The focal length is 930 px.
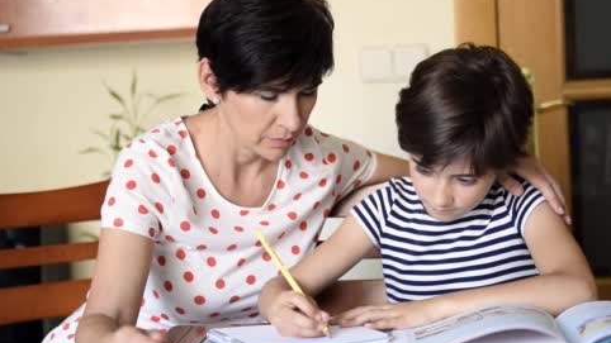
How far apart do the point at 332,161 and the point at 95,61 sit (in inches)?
68.4

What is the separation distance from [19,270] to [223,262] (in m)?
1.44

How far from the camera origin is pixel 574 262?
49.8 inches

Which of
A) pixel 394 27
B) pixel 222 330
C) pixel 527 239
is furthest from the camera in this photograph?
pixel 394 27

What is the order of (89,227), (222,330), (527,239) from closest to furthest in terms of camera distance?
(222,330)
(527,239)
(89,227)

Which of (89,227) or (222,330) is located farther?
(89,227)

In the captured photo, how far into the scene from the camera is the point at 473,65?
4.37ft

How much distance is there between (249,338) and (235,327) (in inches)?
3.5

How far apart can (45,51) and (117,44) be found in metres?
0.27

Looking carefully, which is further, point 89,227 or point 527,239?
point 89,227

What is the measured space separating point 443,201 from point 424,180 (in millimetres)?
41

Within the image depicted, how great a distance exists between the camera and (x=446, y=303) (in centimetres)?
116

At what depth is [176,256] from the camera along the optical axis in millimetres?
1498

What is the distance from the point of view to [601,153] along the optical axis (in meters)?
2.61

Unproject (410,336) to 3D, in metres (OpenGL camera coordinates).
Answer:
(0.12, -0.18, -1.04)

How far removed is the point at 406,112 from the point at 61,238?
1999mm

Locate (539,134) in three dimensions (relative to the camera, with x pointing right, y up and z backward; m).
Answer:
(0.65, 0.10, -2.59)

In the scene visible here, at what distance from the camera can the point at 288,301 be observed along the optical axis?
46.8 inches

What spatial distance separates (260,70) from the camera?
1.32 metres

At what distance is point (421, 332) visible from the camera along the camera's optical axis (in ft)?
3.40

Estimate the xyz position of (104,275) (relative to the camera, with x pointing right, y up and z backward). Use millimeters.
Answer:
(-271, -140, -1260)

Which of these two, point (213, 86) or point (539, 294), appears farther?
point (213, 86)

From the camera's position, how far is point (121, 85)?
3.13m
